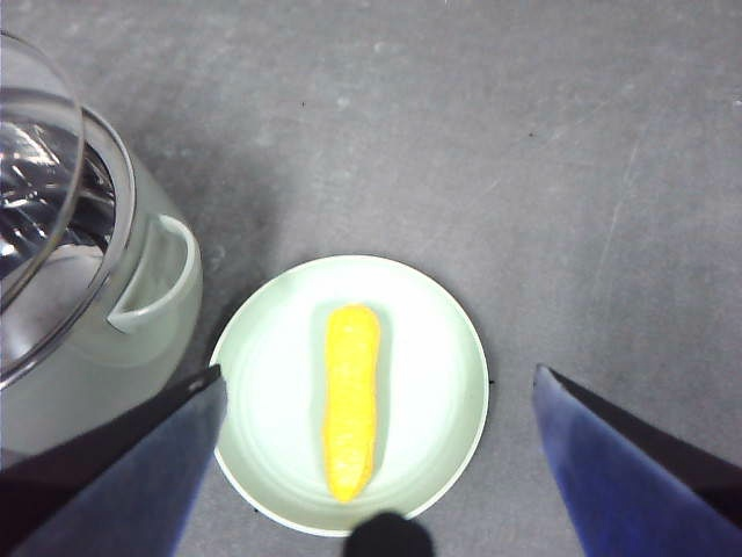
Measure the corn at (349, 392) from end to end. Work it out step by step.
Actual size ≈ 13.1 cm
Endpoints: (346, 502), (353, 304)
Size in pixels = √((353 - 346)² + (502 - 304)²) = 198 px
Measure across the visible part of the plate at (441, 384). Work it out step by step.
Actual size ≈ 19.2 cm
Endpoints: (346, 255), (356, 524)
Size in pixels = √((356 - 346)² + (524 - 255)²) = 269 px
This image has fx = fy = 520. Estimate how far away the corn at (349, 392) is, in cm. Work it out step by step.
Distance = focal length · actual size / size in pixels = 520 · 13.1 / 198 = 34.4 cm
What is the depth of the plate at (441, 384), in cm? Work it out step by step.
Distance = focal length · actual size / size in pixels = 520 · 19.2 / 269 = 37.1 cm
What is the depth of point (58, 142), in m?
0.374
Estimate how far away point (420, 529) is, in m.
0.346
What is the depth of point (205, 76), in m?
0.544
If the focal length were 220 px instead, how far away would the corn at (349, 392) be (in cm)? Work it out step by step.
Distance = focal length · actual size / size in pixels = 220 · 13.1 / 198 = 14.6 cm
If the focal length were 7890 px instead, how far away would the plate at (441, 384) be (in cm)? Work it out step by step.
Distance = focal length · actual size / size in pixels = 7890 · 19.2 / 269 = 563.2 cm
